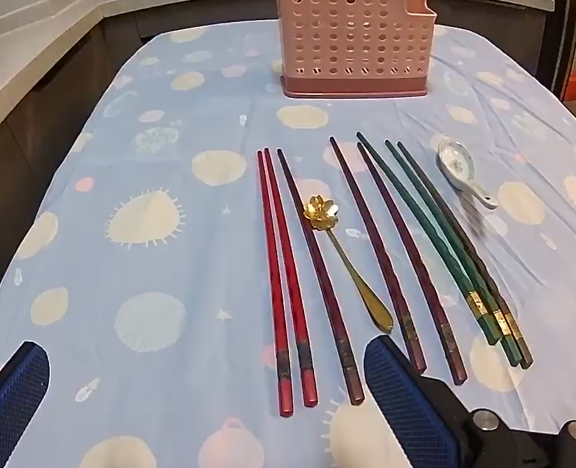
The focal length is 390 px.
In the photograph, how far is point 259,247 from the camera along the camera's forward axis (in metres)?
0.278

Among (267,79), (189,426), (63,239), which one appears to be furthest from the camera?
(267,79)

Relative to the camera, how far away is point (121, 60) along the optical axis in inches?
34.61

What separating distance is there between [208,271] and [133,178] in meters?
0.136

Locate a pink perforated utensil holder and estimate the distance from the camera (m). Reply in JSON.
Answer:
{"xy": [353, 39], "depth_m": 0.384}

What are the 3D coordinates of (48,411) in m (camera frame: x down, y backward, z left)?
(0.112, -0.185, 0.141)

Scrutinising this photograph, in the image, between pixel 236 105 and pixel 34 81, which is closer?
pixel 236 105

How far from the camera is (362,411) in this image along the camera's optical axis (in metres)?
0.197

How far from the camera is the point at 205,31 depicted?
0.593 meters

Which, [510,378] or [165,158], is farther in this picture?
[165,158]

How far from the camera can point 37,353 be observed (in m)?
0.088

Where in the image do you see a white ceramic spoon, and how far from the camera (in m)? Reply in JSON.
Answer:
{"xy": [460, 168], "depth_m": 0.337}

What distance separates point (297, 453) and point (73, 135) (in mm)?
717

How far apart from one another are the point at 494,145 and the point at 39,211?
0.470 metres

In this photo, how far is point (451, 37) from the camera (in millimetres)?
600

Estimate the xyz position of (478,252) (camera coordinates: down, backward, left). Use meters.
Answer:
(0.015, -0.273, -0.149)

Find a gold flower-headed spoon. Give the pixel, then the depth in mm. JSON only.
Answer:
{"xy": [347, 259], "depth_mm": 271}

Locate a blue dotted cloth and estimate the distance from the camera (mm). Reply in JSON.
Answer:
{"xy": [152, 222], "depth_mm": 296}

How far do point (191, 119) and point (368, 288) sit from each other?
10.68 inches

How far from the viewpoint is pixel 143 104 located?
43.4cm

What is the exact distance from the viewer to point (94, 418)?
0.612ft
